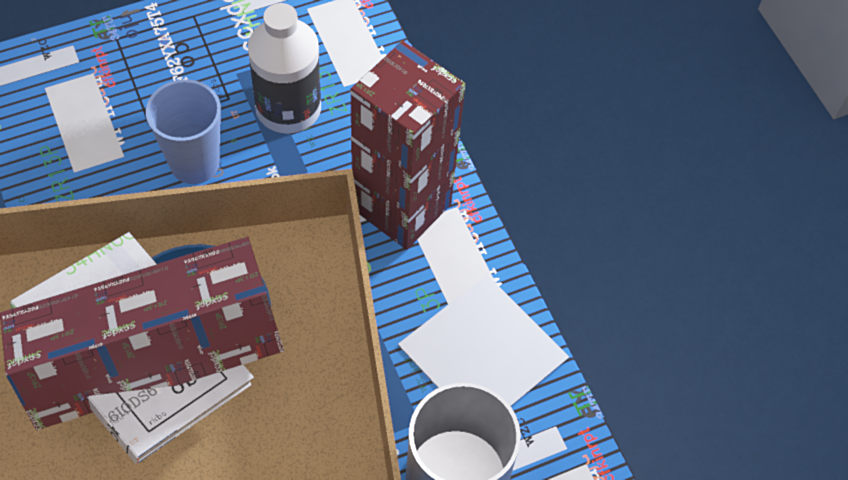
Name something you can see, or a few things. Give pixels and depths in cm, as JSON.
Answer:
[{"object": "box", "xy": [405, 142], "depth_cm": 106.0}, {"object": "bottle", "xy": [285, 71], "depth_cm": 118.5}]

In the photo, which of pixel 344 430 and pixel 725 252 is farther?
pixel 725 252

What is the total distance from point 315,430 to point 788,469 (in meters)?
1.217

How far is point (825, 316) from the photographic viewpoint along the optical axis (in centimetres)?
224.1

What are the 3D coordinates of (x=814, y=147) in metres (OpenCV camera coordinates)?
(0.729, -0.173, 2.412)

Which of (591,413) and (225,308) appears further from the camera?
(591,413)

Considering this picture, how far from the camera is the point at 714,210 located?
7.666 feet

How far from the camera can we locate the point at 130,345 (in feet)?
3.386

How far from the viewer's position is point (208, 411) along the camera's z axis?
3.569 ft

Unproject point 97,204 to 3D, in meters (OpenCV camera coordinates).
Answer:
(-0.288, -0.031, 1.140)

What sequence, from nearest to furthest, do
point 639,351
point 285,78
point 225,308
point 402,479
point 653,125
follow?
point 225,308 → point 402,479 → point 285,78 → point 639,351 → point 653,125

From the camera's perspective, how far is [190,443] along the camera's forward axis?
43.64 inches

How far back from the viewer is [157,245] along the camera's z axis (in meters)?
1.201

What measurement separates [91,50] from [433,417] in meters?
0.538

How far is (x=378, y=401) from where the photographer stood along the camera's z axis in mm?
1102

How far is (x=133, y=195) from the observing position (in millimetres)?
1142

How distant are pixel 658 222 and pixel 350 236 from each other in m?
1.210

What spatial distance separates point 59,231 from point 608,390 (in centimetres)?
120.4
